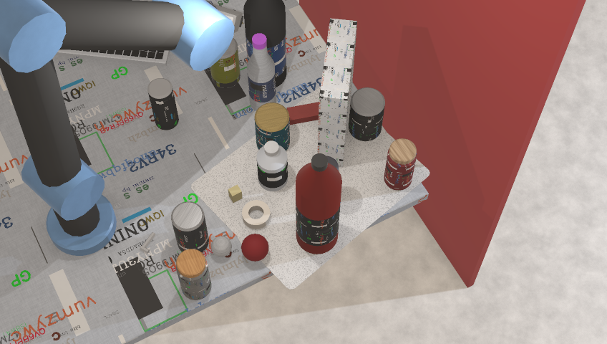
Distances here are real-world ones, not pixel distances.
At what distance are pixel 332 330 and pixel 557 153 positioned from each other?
0.918 metres

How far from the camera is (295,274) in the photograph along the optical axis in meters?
1.995

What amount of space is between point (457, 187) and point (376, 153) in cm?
48.4

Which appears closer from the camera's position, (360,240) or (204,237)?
(204,237)

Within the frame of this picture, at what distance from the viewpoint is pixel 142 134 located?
2.161 meters

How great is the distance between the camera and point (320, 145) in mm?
2052

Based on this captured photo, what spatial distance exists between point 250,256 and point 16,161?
0.576 metres

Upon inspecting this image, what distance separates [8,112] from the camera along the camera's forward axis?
86.12 inches

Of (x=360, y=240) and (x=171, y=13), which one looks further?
(x=360, y=240)

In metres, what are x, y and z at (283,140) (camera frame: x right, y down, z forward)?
(-0.042, -0.068, 2.086)

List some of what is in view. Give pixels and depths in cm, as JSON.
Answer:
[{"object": "block", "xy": [303, 113], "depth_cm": 216.5}, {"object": "bottle", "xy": [260, 74], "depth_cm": 206.6}]

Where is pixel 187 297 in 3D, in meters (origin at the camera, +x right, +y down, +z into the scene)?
(-0.233, 0.252, 1.956)

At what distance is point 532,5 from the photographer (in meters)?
1.832

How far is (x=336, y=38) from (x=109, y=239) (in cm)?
62.5

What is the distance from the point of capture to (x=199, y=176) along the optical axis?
2108 mm

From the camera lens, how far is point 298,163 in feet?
6.969

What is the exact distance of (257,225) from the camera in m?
2.030

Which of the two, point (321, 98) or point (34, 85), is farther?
point (321, 98)
